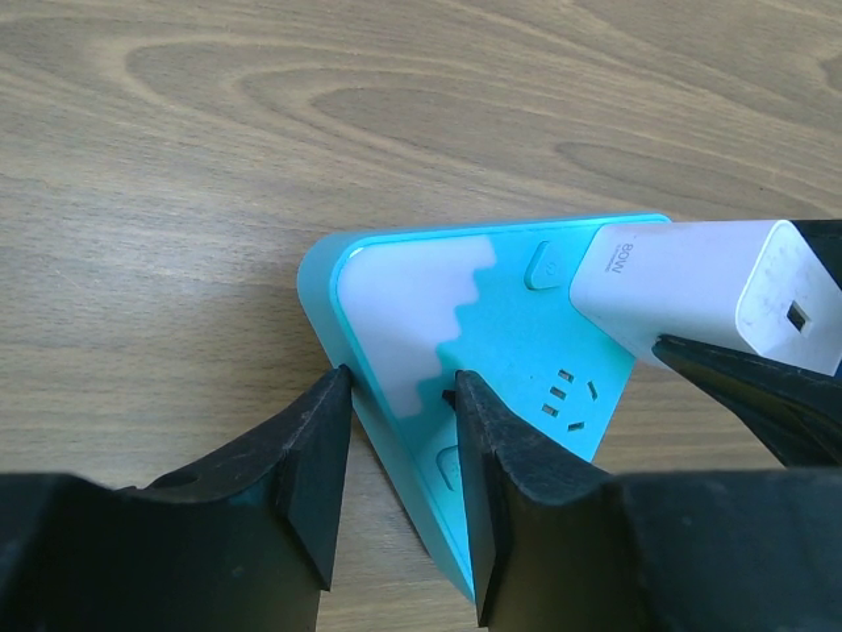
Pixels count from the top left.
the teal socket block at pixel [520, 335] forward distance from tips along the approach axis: 0.6 inches
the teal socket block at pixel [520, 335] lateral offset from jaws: right by 1.4 inches
